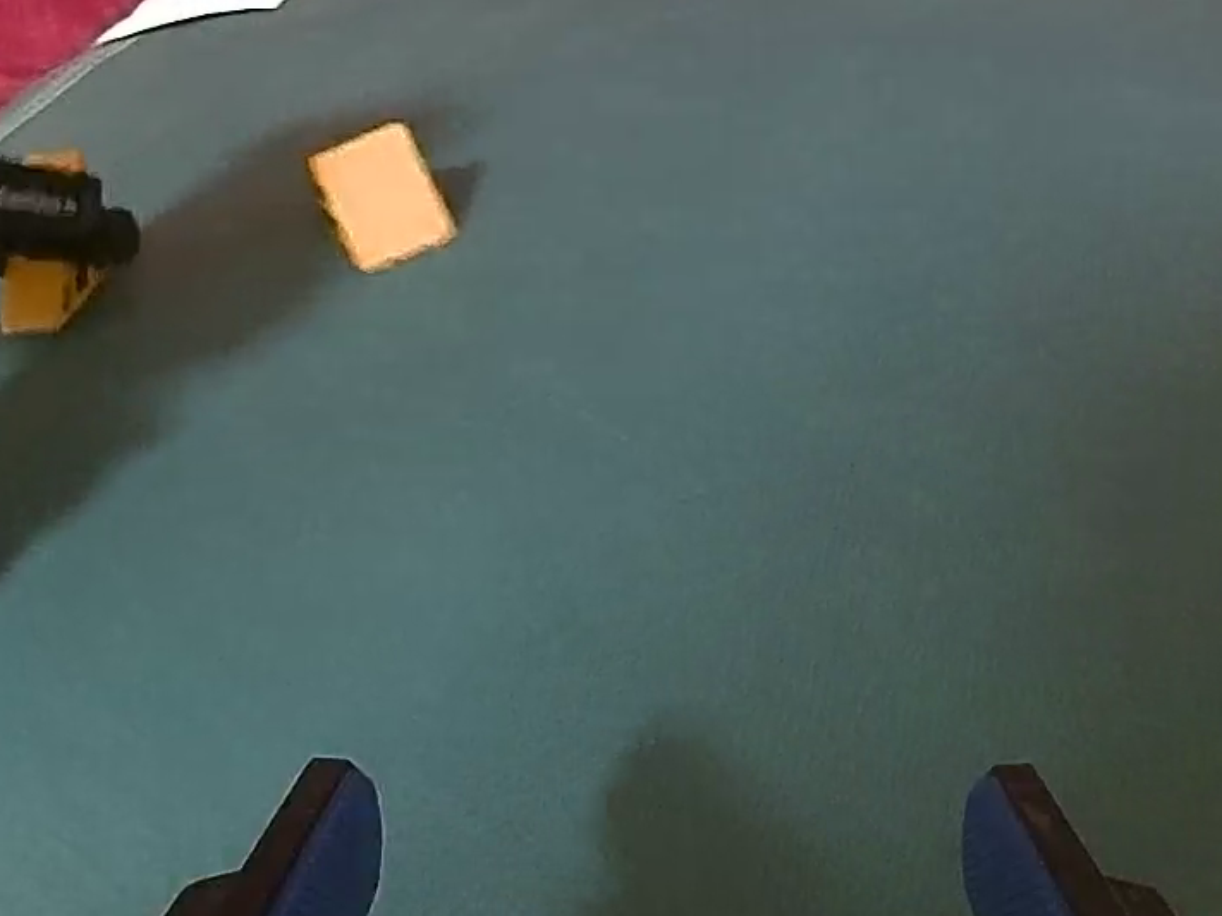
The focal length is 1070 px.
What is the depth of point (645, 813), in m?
0.164
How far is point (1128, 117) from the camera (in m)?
0.320
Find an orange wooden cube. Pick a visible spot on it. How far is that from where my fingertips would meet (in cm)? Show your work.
Where the fingertips would meet: at (672, 791), depth ≈ 12.9 cm
Orange wooden cube: at (380, 189), depth ≈ 29.9 cm
Forward = object depth - fingertip depth = 29.9 - 12.9 = 17.0 cm
Right of the fingertips ≈ -8.5 cm
Down from the fingertips ≈ -12.8 cm
Distance = sqrt(forward^2 + right^2 + down^2) = sqrt(17.0^2 + (-8.5)^2 + (-12.8)^2) = 22.9 cm
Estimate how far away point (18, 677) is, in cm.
19.9
